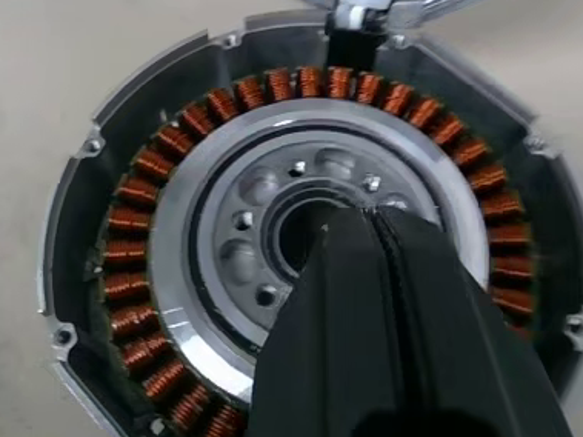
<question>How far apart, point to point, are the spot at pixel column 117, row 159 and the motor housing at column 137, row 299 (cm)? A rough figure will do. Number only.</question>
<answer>3</answer>
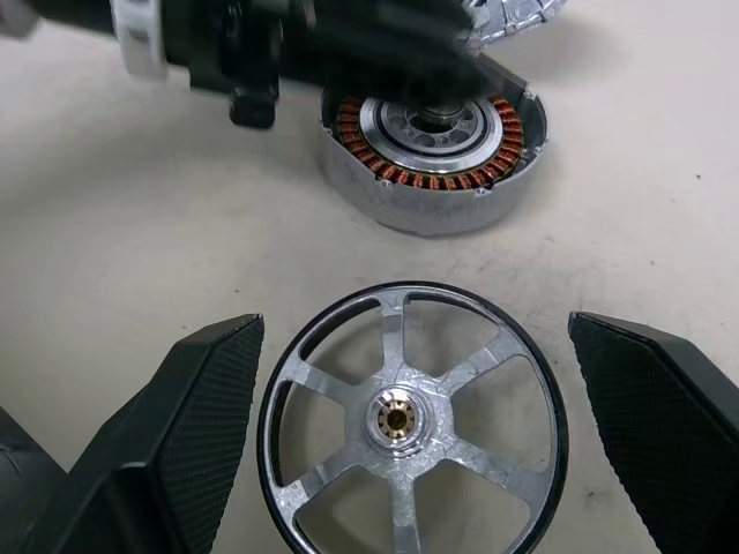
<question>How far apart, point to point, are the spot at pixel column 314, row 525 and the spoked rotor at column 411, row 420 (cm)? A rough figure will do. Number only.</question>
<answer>4</answer>
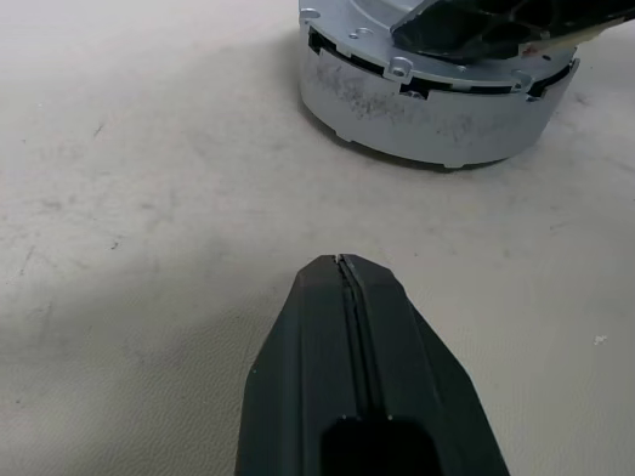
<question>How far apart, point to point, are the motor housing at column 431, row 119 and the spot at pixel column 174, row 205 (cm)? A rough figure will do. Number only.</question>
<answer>8</answer>
